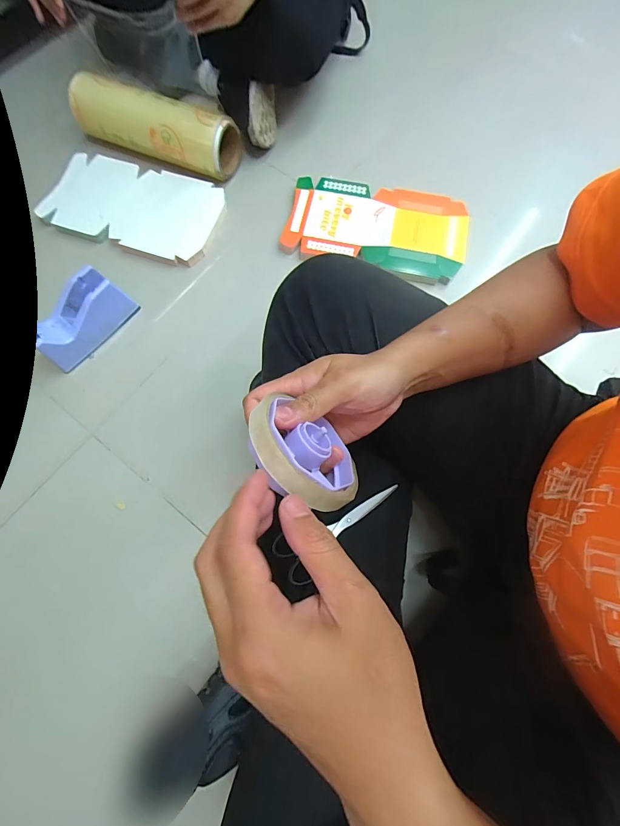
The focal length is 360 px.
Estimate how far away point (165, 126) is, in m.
0.624
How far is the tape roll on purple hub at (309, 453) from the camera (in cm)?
23.6
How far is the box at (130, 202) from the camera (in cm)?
67.4
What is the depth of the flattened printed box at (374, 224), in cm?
65.7
